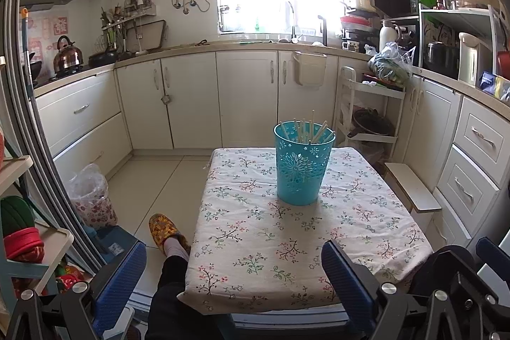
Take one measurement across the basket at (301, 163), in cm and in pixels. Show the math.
Physical size: about 10.6 cm
Edges: (276, 164), (326, 168)
Size in the image = sqrt((326 - 276)^2 + (168 - 164)^2) = 50 px
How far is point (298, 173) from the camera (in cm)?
42.2
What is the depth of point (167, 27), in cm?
145.0
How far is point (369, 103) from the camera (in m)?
1.098
